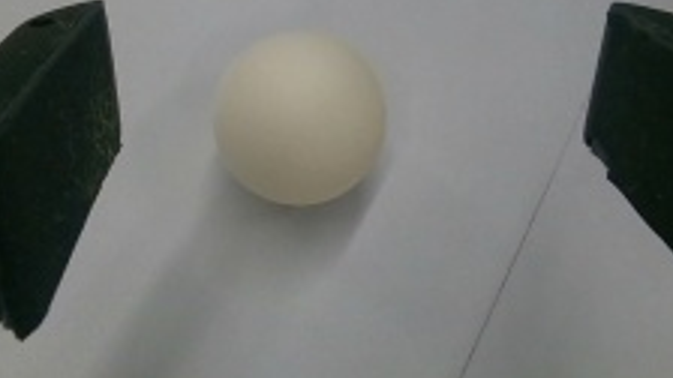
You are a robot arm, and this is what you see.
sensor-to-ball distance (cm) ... 13.5
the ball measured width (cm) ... 3.8
